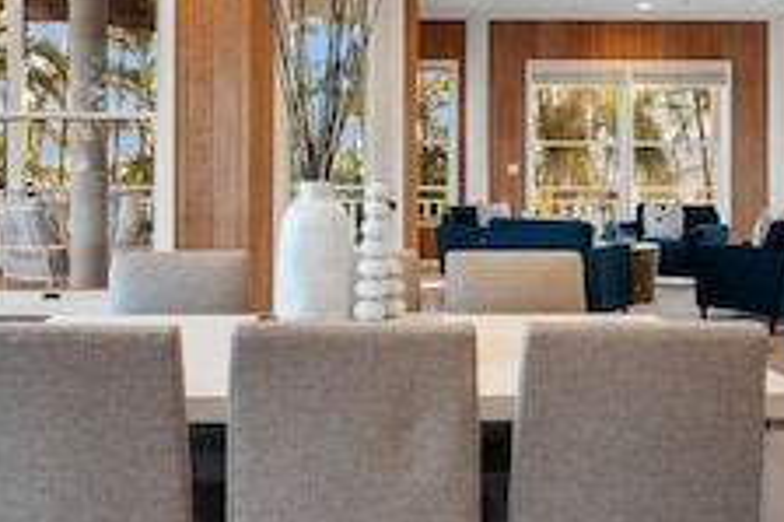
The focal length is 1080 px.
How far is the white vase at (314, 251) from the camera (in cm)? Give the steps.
Edge pixels: (318, 181), (312, 321)
Real size ≈ 32.1 cm
Size in pixels = √((318 − 312)² + (321 − 181)²) = 140 px
Distance from the camera = focal length × real size ÷ size in pixels = 1080 × 32.1 ÷ 140 = 247.6 cm
